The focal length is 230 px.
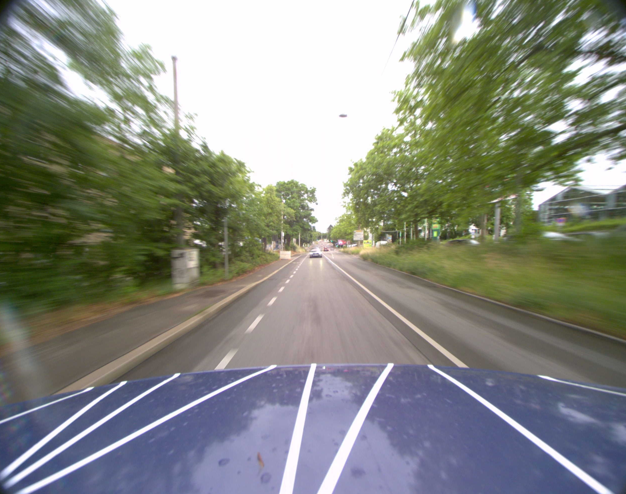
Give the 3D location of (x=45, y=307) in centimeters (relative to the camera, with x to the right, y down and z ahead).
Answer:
(-543, 123, 463)

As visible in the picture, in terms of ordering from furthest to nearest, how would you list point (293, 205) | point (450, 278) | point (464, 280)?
point (293, 205)
point (450, 278)
point (464, 280)

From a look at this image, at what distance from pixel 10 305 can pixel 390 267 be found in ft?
53.3

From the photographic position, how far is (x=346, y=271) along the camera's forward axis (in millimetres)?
15976

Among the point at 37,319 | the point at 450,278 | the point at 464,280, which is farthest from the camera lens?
the point at 450,278

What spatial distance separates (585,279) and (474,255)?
5.01 m

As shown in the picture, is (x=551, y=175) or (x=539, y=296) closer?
(x=539, y=296)

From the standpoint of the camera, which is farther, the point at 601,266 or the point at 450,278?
the point at 450,278

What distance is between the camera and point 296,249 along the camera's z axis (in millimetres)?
56229

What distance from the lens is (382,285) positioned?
10058 mm

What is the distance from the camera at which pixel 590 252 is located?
21.3 feet

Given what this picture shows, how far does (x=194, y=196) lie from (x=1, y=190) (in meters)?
4.94

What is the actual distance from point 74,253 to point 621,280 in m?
14.1

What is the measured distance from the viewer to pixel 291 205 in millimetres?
40011

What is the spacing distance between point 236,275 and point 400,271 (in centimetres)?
963

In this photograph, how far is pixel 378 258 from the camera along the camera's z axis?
21241mm

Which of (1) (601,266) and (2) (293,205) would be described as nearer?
(1) (601,266)

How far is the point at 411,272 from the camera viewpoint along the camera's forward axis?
479 inches

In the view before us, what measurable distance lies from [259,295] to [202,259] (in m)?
4.97

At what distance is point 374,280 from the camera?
449 inches

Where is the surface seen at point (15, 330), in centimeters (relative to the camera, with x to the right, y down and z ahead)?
(-524, 146, 401)

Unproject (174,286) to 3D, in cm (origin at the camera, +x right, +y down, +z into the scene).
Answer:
(-479, 137, 786)

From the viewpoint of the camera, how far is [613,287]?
17.3 feet
